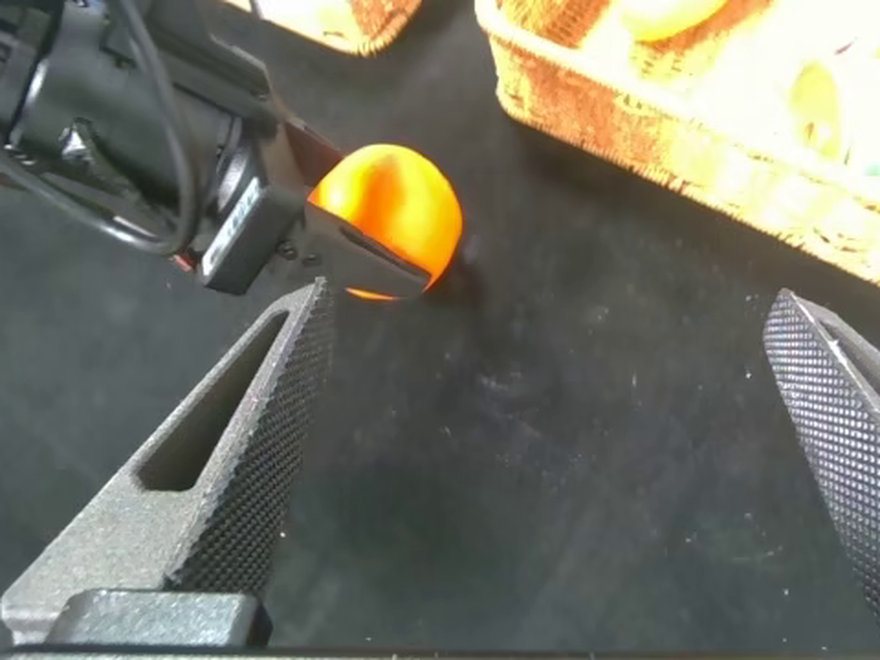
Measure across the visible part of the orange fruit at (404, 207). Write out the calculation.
True span ≈ 6.3 cm
Edge pixels: (341, 160), (455, 245)
Apparent span = √((455 − 341)² + (245 − 160)²) = 142 px
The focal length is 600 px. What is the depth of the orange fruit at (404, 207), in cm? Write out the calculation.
Depth = focal length × true span ÷ apparent span = 600 × 6.3 ÷ 142 = 26.6 cm
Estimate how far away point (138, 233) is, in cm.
20.4
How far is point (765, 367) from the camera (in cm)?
29.3
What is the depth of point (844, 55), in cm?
27.3
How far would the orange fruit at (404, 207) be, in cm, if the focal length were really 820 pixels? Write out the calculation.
Depth = focal length × true span ÷ apparent span = 820 × 6.3 ÷ 142 = 36.4 cm
